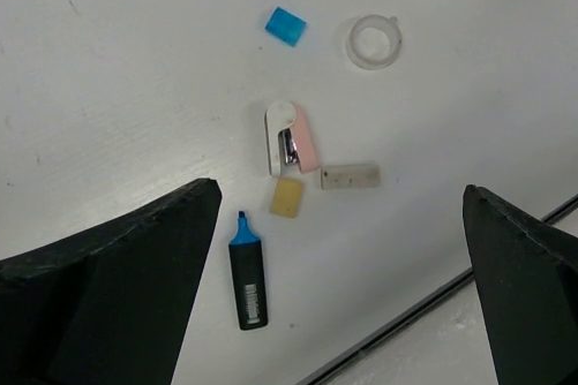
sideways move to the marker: left by 89 mm
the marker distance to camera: 382 mm
